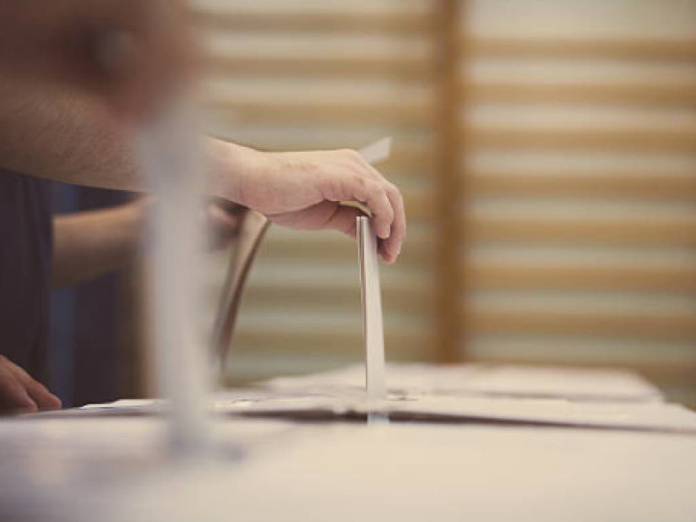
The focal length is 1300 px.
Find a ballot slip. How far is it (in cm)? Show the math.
Pixel: (371, 288)
Endpoints: (371, 144), (373, 399)
Size in pixels = sqrt((373 - 371)**2 + (399 - 144)**2) = 255 px
True size ~ 20.0 cm
Depth = focal length * true size / size in pixels = 1300 * 20.0 / 255 = 102.0 cm
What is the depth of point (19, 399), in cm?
96.5
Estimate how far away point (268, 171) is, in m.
1.056
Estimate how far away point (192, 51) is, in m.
0.608
